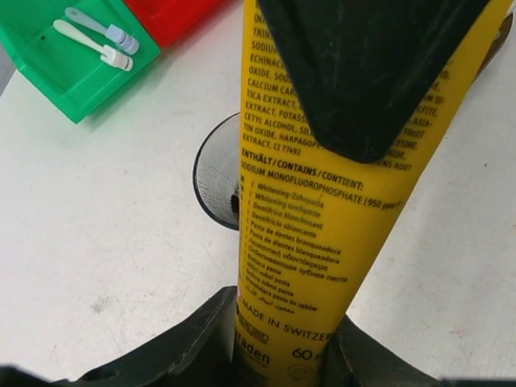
Question: How much farther forward along the tool axis is the red bin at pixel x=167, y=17 than the fingertips, in m?
Answer: 0.365 m.

Question: Is the target, the red bin, left or right of where the fingers are?
Answer: Left, no doubt.

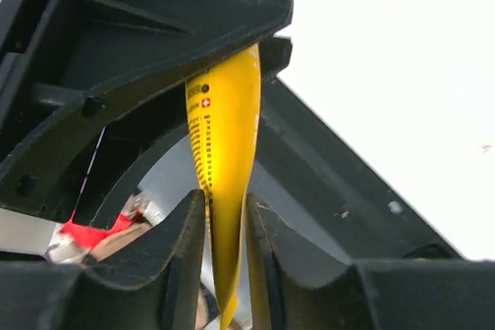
Question: How much farther forward along the tool axis is the yellow tube than the fingertips, in m?
Answer: 0.027 m.

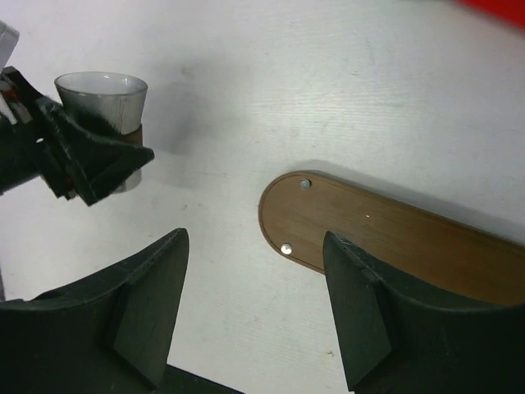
Question: How much farther forward along the tool axis is the cup than the fingertips, in m?
Answer: 0.172 m.

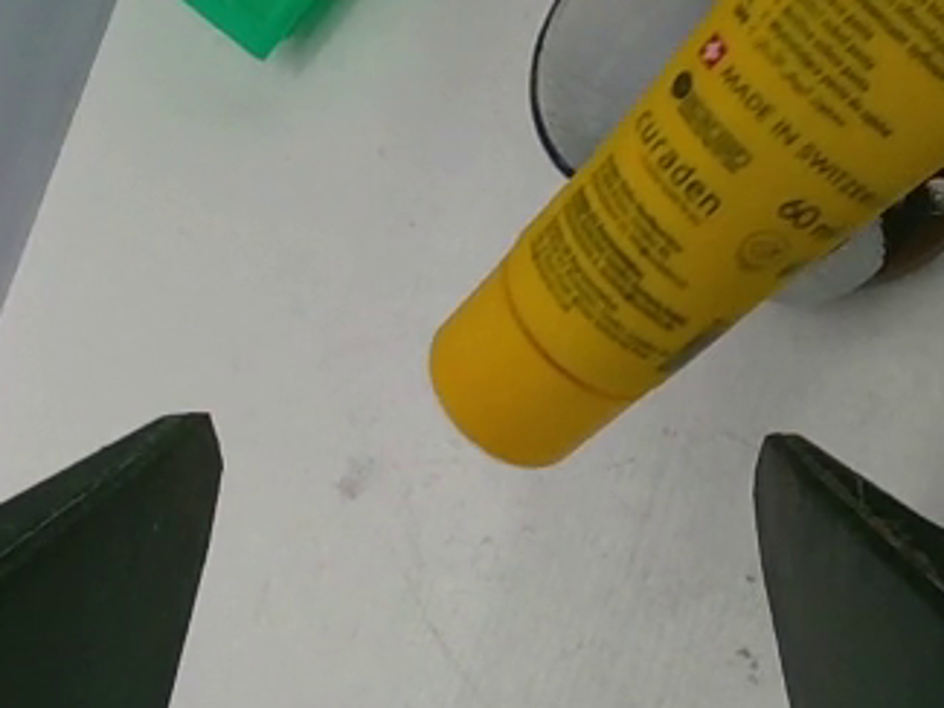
Question: How much farther forward along the tool axis is the yellow toothpaste tube than the fingertips, in m?
Answer: 0.022 m.

